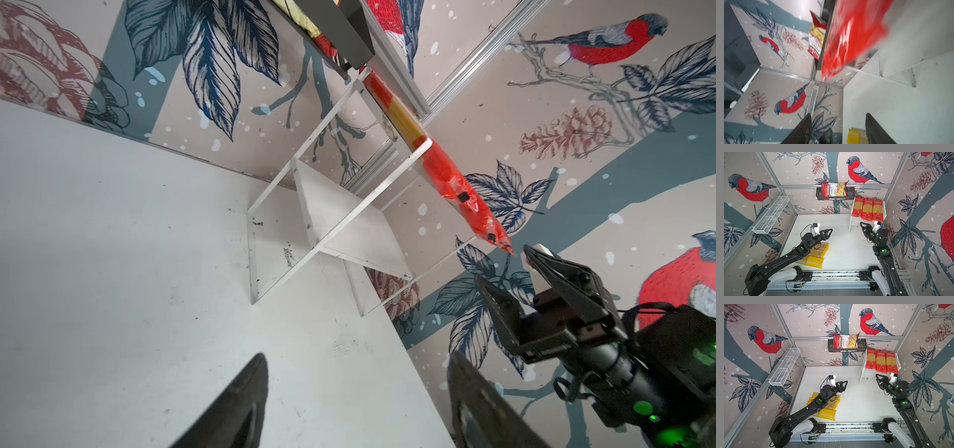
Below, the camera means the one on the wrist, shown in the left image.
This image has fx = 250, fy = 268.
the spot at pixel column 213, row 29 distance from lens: 419 mm.
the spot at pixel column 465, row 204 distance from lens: 316 mm.
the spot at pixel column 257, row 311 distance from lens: 415 mm.
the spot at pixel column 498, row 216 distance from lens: 644 mm.
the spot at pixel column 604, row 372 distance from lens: 255 mm.
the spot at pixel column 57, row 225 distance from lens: 291 mm.
